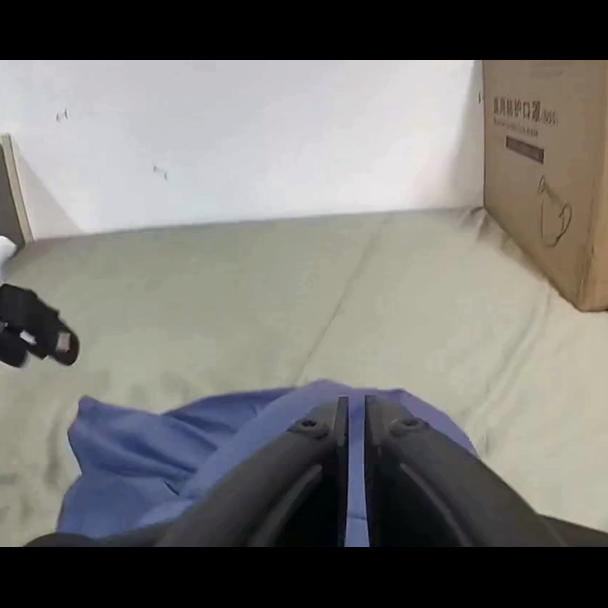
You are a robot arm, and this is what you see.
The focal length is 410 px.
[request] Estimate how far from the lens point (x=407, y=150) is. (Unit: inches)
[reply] 40.2 in
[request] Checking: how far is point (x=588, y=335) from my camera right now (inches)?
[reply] 19.1 in
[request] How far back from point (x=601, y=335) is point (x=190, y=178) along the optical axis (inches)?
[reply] 25.6 in
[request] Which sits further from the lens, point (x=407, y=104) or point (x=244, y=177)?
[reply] point (x=244, y=177)
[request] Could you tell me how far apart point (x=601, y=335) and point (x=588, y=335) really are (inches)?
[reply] 0.8 in
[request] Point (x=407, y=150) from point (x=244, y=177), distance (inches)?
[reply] 18.2 in
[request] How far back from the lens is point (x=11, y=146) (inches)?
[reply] 44.6 in
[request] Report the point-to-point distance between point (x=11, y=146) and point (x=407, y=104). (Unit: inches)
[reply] 51.9 in
